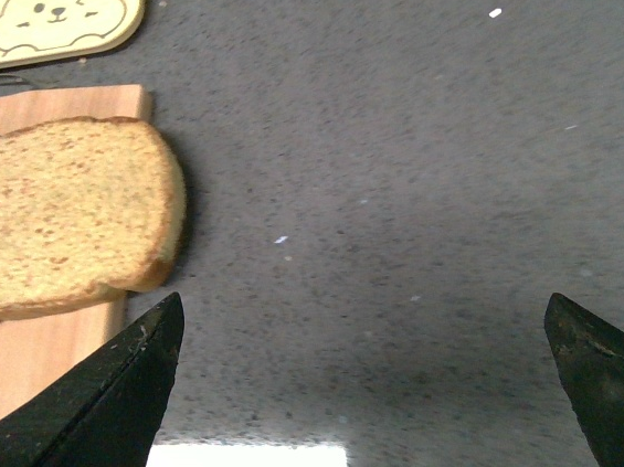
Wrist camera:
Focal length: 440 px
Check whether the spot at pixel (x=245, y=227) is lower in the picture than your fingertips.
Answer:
No.
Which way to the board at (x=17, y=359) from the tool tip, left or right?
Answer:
Left.
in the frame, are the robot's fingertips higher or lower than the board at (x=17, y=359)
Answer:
Higher.
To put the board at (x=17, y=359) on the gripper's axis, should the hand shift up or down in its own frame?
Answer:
Down.
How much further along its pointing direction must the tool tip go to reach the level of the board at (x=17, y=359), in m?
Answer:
0.073 meters.
